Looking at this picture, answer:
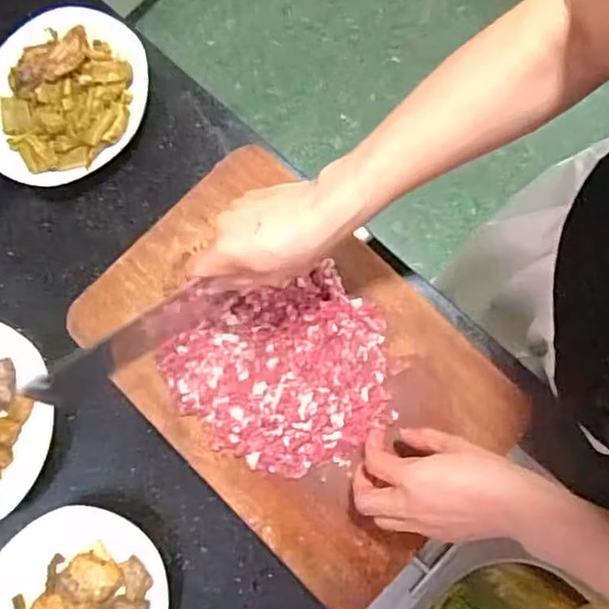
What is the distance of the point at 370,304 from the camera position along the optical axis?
600 millimetres

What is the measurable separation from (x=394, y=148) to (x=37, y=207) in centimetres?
39.8

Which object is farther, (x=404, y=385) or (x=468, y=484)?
(x=404, y=385)

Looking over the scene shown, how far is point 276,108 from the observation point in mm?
1425

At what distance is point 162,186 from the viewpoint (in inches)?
25.64

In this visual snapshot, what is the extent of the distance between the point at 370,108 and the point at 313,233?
105.2 centimetres

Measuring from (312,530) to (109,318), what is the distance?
275mm

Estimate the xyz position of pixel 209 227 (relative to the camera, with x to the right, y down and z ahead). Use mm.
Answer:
(-95, -78, 620)

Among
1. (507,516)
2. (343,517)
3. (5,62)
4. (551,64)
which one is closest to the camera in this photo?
(551,64)

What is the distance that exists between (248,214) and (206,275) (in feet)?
0.191

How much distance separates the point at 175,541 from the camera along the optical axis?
0.603 m

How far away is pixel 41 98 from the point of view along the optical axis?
63.2cm

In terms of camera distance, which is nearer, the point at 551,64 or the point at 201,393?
the point at 551,64

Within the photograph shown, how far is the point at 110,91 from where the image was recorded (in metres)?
0.633

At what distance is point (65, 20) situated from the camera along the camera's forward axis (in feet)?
2.097

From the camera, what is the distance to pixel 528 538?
0.445 meters

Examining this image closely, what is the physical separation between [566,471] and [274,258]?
340 millimetres

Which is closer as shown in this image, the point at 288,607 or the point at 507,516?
the point at 507,516

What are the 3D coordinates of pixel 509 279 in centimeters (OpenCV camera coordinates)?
(20.4, -2.5, 61.5)

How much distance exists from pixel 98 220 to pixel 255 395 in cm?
25.0

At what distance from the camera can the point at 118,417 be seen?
624mm

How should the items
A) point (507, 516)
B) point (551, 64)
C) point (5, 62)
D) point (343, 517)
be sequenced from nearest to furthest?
point (551, 64) → point (507, 516) → point (343, 517) → point (5, 62)

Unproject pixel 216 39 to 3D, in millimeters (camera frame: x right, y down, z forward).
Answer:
(-206, -623, 1424)
